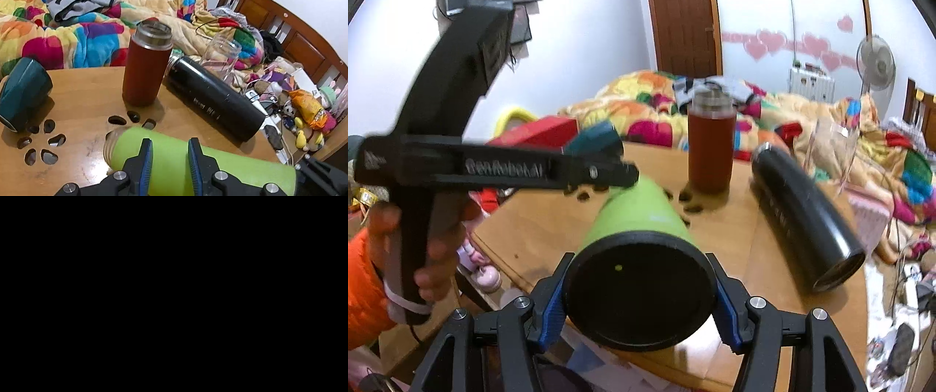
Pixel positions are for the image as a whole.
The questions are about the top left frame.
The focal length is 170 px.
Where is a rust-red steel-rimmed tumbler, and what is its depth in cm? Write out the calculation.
Pixel: (144, 66)
Opposite edges: (126, 56), (166, 68)
Apparent size = sqrt((166 - 126)^2 + (68 - 56)^2) = 42 px
Physical size ≈ 5.9 cm
Depth = focal length * physical size / apparent size = 170 * 5.9 / 42 = 23.9 cm
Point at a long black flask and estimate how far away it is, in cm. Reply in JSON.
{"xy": [212, 102], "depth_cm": 28.7}
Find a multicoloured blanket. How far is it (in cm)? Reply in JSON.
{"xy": [61, 37], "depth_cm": 39.8}
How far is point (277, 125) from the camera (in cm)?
62.4
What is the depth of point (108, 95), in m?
0.276
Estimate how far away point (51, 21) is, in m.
0.534
